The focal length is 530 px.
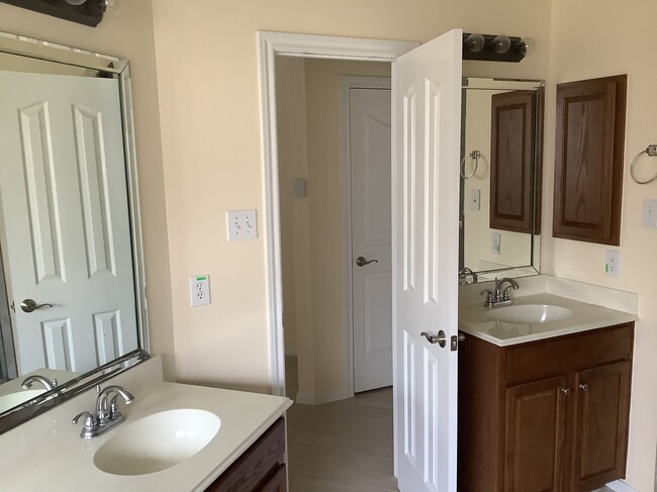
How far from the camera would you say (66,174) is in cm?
165

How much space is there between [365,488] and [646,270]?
5.54ft

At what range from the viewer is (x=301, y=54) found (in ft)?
7.22

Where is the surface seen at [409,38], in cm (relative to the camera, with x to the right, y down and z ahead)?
(37, -93, 239)

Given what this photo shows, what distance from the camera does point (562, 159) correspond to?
2691 millimetres

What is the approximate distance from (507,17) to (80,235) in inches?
86.1

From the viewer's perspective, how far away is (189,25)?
199 cm

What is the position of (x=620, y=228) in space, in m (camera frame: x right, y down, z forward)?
(1.35, -0.08, 2.46)

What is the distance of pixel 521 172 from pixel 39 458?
7.98 feet

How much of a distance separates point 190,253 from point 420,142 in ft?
3.38

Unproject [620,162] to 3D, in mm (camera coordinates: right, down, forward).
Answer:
(1332, -383, 2434)

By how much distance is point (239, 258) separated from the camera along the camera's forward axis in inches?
85.2

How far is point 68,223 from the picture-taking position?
1.67 metres

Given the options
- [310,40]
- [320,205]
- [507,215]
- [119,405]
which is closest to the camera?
[119,405]

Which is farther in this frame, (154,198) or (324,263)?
(324,263)

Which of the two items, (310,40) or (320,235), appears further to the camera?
(320,235)

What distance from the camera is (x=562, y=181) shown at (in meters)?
2.71

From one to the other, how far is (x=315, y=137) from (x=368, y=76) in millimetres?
556

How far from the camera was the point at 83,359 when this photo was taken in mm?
1702

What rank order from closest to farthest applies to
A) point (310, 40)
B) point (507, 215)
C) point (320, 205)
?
point (310, 40), point (507, 215), point (320, 205)

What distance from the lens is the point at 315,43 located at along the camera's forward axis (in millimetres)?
2189

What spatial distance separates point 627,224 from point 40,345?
7.88 ft

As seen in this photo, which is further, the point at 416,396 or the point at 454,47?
the point at 416,396
